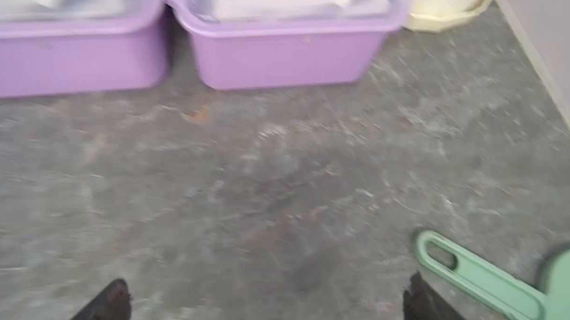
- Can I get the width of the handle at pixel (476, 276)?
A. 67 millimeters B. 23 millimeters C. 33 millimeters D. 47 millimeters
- B.
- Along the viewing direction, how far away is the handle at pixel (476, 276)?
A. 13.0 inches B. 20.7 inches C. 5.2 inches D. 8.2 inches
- D.
